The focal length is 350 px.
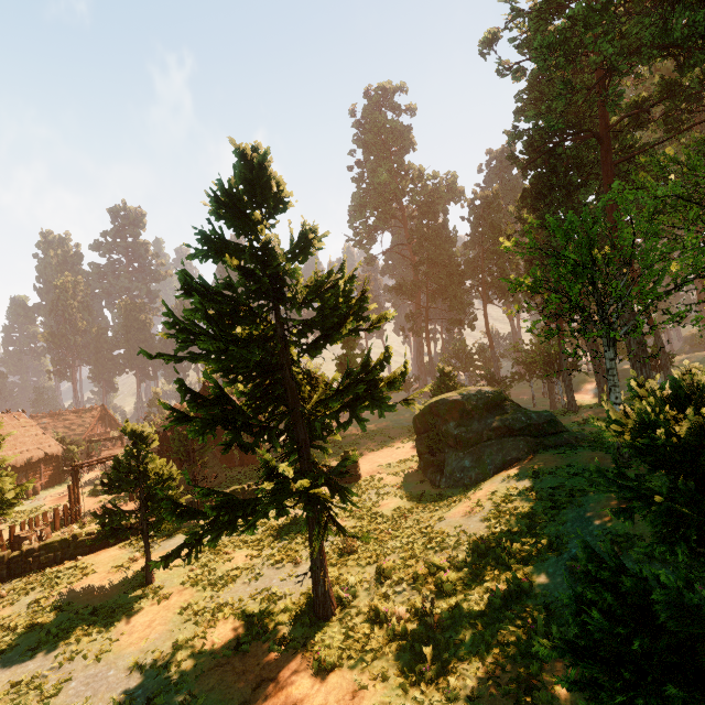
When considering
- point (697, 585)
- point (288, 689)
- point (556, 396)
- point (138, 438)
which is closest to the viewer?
point (697, 585)

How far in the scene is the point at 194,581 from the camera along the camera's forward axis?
13250 millimetres

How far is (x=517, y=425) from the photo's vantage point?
18.0 meters

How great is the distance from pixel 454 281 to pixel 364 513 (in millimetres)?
38201

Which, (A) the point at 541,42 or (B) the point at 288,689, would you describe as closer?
(B) the point at 288,689

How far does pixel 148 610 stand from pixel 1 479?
7.04m

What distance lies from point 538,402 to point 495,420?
110 ft

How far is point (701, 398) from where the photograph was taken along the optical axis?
2.86 meters

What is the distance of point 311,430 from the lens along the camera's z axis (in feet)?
38.4

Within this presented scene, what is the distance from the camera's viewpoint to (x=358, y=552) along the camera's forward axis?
45.3 ft

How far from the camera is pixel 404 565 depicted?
12258mm

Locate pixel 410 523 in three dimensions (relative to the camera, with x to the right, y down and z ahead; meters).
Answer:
(2.56, 7.60, 15.63)

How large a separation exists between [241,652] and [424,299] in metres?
70.3

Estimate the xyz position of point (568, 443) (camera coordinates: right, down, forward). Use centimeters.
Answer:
(1108, 465, 1805)

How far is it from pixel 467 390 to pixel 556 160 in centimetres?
2551

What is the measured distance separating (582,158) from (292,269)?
32.1 metres

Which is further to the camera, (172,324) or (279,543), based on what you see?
(279,543)

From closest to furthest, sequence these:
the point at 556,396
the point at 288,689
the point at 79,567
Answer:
the point at 288,689 < the point at 79,567 < the point at 556,396

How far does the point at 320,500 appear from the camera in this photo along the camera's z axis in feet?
26.4

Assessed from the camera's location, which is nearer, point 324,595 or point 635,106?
point 324,595

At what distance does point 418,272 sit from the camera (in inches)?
2130

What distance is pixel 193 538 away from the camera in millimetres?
8992

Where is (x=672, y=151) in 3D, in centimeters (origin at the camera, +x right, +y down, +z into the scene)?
(1977, -1242, 2178)
